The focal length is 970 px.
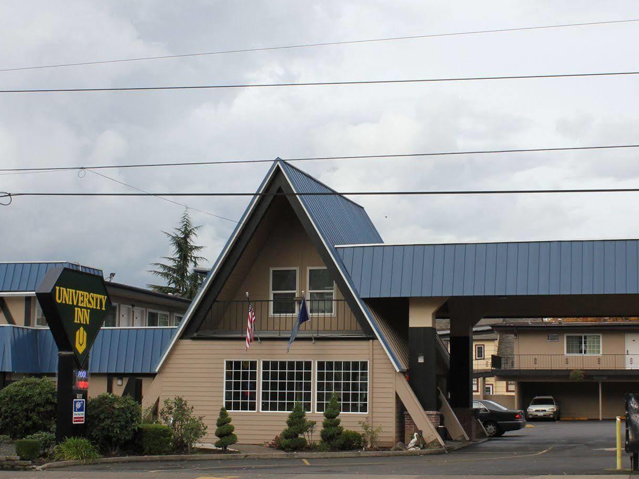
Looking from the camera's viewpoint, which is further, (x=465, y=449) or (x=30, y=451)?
(x=465, y=449)

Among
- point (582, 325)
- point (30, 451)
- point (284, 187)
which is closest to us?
point (30, 451)

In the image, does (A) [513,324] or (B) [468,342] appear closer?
(B) [468,342]

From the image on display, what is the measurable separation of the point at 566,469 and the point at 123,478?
9386 millimetres

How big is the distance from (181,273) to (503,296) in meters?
37.2

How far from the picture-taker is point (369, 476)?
19.7 meters

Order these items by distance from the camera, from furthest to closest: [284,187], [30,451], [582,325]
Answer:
1. [582,325]
2. [284,187]
3. [30,451]

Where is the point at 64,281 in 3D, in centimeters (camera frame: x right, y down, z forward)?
(-625, 104, 2391)

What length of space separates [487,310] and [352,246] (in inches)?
245

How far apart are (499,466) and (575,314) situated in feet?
38.9

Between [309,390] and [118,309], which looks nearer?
[309,390]

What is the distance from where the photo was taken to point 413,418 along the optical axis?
27460 mm

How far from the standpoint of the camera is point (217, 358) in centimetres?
2946

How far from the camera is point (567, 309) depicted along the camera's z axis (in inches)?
1241

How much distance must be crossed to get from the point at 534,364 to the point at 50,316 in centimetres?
3839

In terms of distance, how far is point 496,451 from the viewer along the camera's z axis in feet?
89.9

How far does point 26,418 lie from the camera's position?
29.1 metres

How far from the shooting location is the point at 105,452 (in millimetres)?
24988

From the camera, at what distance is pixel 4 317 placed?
116 feet

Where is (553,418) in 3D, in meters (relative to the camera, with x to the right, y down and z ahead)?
(13.24, 10.14, 54.27)

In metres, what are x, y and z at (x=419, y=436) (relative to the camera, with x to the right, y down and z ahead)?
(2.85, 5.57, 27.22)

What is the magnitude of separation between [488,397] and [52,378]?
32.3 meters

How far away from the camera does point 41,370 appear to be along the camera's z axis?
35.4 metres
